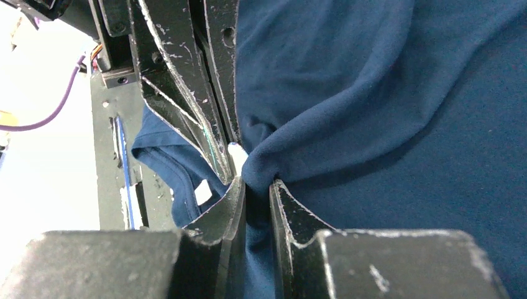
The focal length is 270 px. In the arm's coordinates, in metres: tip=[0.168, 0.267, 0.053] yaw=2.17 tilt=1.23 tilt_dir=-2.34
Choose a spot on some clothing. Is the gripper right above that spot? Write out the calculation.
Clothing: at (373, 93)
Spot straight below the gripper: (290, 190)
Gap right in the picture ≈ 0.061 m
Gap up in the picture ≈ 0.055 m
Picture right, in the arm's axes = (cos(yaw), sin(yaw)) = (cos(2.17), sin(2.17)) = (-0.564, 0.826)
Picture up, in the arm's axes = (-sin(yaw), cos(yaw)) = (-0.826, -0.564)
Move = gap right × picture right + gap up × picture up = 0.061 × (-0.564, 0.826) + 0.055 × (-0.826, -0.564) = (-0.080, 0.019) m
New position = tip + move = (0.168, 0.267) + (-0.080, 0.019) = (0.088, 0.286) m
Distance to move = √((-0.080)² + 0.019²) = 0.082 m
Lined up (within 0.02 m)? 0.082 ≥ 0.02, so no
